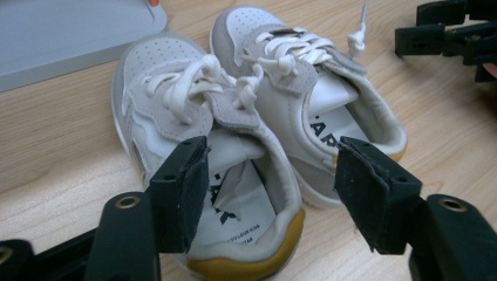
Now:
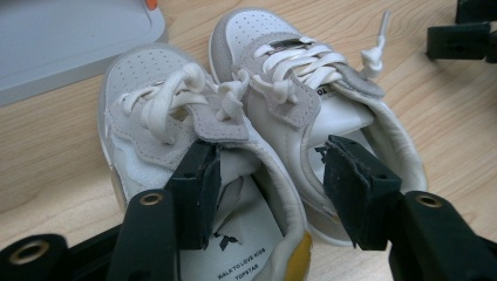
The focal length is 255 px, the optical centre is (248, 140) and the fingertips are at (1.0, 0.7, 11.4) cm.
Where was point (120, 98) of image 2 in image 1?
[142, 80]
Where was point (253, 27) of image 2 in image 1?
[251, 20]
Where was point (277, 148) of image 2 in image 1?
[280, 119]
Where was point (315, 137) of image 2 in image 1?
[313, 109]
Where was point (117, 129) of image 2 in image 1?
[139, 107]
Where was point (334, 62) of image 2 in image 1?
[325, 45]
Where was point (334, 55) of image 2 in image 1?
[324, 40]
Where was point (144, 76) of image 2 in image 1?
[162, 62]
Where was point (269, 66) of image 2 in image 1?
[270, 48]
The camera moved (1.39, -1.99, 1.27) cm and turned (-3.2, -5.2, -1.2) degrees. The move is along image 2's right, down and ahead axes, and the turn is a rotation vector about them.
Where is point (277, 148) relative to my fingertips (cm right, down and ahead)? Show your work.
Same point in image 1: (280, 119)
Lens distortion: small
Corrected for the turn = (280, 119) rotated by (3.2, 5.2, 1.2) degrees = (305, 105)
Shift in y = 105 - 148 = -43 px
Pixels from centre = 105 - 140 = -35 px
Depth = (focal length * move down - pixels from centre * move ahead) / shift = (255 * (-1.99) - (-35) * 1.27) / (-43) = (-507.45 - (-44.45)) / (-43) = -463 / (-43) = 10.8 cm
Right of the camera = (x - centre x) * depth / focal length = (277 - 248) * 10.8 / 255 = 1.2 cm
Down from the camera = (y - centre y) * depth / focal length = (148 - 140) * 10.8 / 255 = 0.3 cm
Offset = (right, down, depth) - fingertips = (1.2, 0.3, 10.8) - (1.0, 0.7, 11.4) = (0.2, -0.4, -0.6) cm
Would the fingertips close on that exact spot? yes
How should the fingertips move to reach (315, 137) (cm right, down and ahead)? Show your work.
Same point in image 1: (313, 109)
Lens distortion: small
Corrected for the turn = (313, 109) rotated by (3.2, 5.2, 1.2) degrees = (340, 95)
Shift in y = 95 - 137 = -42 px
Pixels from centre = 95 - 140 = -45 px
Depth = (focal length * move down - pixels from centre * move ahead) / shift = (255 * (-1.99) - (-45) * 1.27) / (-42) = (-507.45 - (-57.15)) / (-42) = -450.3 / (-42) = 10.7 cm
Right of the camera = (x - centre x) * depth / focal length = (315 - 248) * 10.7 / 255 = 2.8 cm
Down from the camera = (y - centre y) * depth / focal length = (137 - 140) * 10.7 / 255 = -0.1 cm
Offset = (right, down, depth) - fingertips = (2.8, -0.1, 10.7) - (1.0, 0.7, 11.4) = (1.8, -0.8, -0.7) cm
Would the fingertips close on that exact spot? maybe
